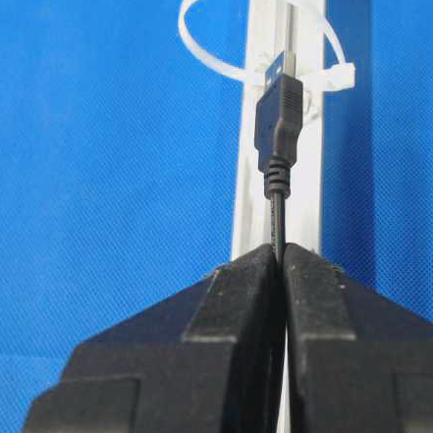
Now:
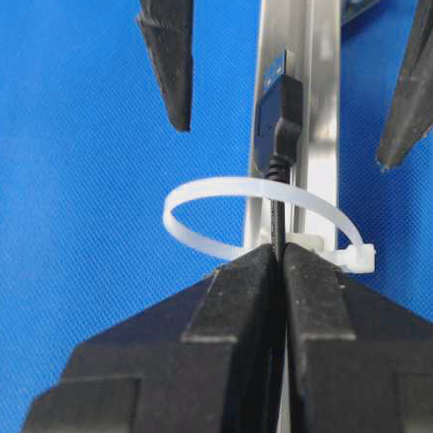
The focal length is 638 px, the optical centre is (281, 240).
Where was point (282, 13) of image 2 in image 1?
out of view
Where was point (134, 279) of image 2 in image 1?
[152, 118]
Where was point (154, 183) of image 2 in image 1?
[168, 43]
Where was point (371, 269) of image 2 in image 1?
[352, 84]
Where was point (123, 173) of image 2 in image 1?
[141, 35]
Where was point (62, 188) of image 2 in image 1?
[88, 46]
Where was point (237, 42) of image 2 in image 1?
out of view
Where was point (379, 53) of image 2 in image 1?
out of view
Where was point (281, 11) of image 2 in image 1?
out of view
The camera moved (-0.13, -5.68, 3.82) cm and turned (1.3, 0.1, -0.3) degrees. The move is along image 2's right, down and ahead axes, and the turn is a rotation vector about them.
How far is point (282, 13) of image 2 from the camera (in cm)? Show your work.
In image 1: out of view, so can't triangulate
Estimated depth ≈ 23.6 cm
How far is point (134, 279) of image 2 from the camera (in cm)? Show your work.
In image 1: (152, 118)
Lens distortion: small
Corrected for the turn = (152, 118) rotated by (-1.3, -0.1, 0.3) degrees = (152, 132)
Parallax in y = 132 − 279 = -147 px
Pixels from centre = 132 − 240 = -108 px
Depth = (focal length × move down − pixels from centre × move ahead) ÷ parallax = (638 × (-5.68) − (-108) × 3.82) ÷ (-147) = (-3623.84 − (-412.56)) ÷ (-147) = -3211.28 ÷ (-147) = 21.8 cm
